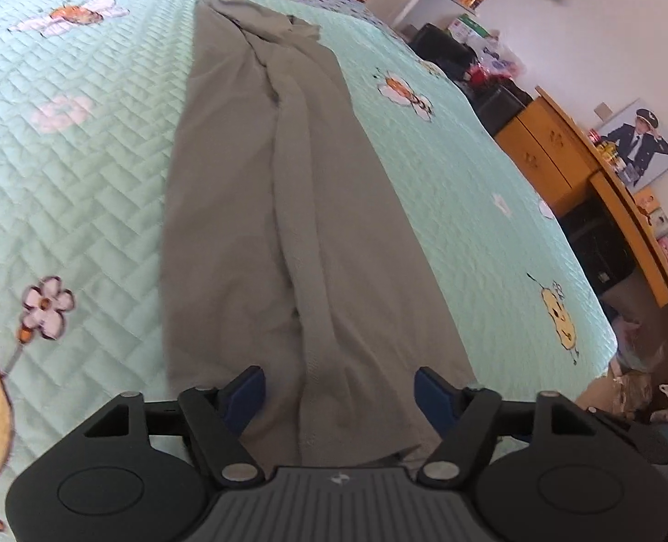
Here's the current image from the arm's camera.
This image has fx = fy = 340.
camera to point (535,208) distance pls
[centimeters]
57.9 centimeters
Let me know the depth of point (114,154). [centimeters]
18.4 centimeters
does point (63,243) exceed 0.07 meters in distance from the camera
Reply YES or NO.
YES
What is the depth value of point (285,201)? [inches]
8.6 inches
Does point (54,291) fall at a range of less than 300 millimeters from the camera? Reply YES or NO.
YES
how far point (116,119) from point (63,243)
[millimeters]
116 millimeters
